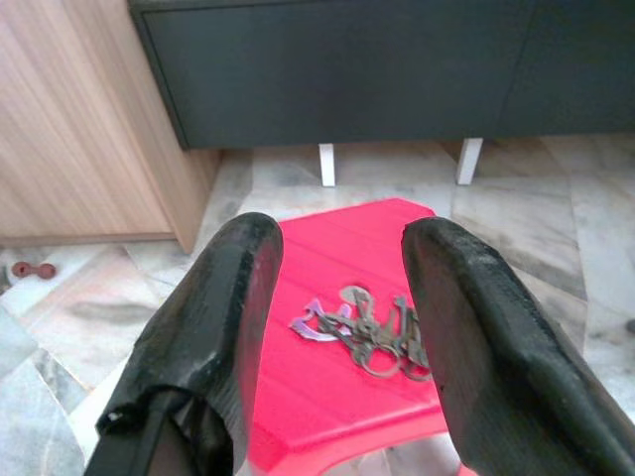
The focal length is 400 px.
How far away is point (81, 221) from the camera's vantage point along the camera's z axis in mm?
957

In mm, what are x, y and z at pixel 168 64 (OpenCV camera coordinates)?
(-308, -351, 838)

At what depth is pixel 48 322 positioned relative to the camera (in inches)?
36.60

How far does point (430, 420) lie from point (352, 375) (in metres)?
0.072

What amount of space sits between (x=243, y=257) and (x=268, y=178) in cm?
117.2

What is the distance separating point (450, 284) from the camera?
2.81 inches

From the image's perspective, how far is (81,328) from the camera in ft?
2.985

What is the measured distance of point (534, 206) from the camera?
1048 millimetres

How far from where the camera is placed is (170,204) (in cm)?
92.2

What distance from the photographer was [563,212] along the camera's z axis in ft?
3.370

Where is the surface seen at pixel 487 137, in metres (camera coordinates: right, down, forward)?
(0.398, -0.222, 0.933)

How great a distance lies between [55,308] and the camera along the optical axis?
95.4 centimetres

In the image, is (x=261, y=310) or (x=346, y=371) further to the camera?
(x=346, y=371)

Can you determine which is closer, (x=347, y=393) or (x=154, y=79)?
(x=347, y=393)

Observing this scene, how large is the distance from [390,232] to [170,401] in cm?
42.3

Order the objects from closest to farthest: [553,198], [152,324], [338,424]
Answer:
1. [152,324]
2. [338,424]
3. [553,198]

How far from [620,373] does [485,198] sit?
0.497 metres

